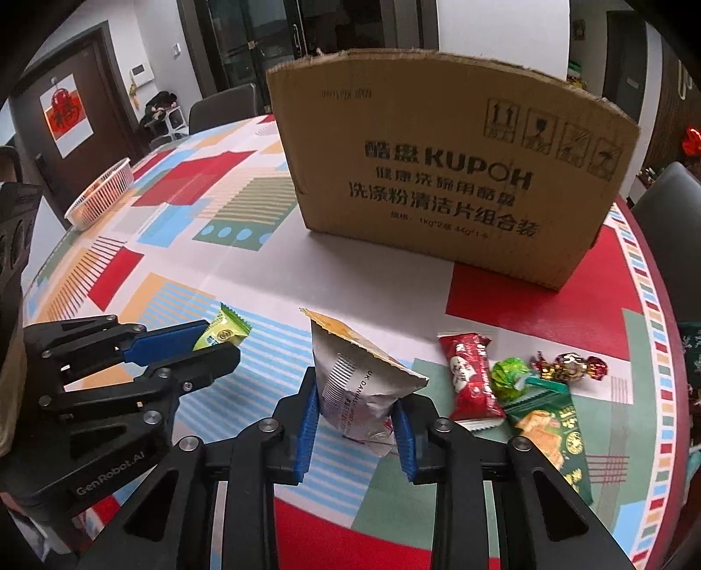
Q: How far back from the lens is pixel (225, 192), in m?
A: roughly 0.329 m
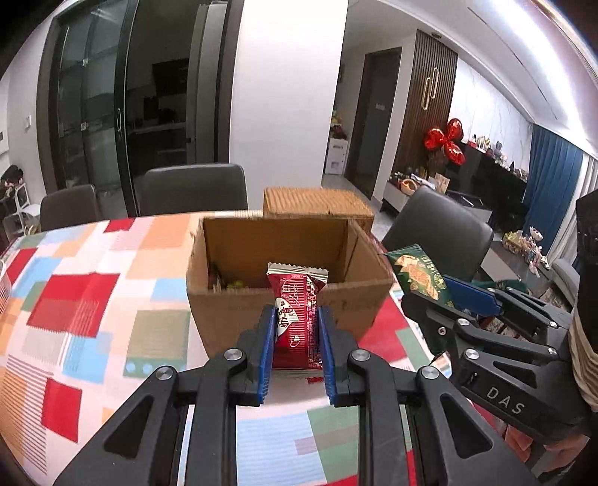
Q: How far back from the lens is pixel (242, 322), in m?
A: roughly 0.240 m
